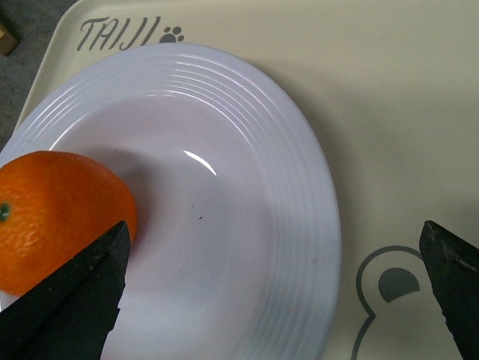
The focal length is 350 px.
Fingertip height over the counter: 0.07 meters.
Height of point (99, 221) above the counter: 0.04 meters.
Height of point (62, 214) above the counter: 0.06 meters.
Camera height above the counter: 0.17 meters.
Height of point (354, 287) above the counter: 0.00 meters.
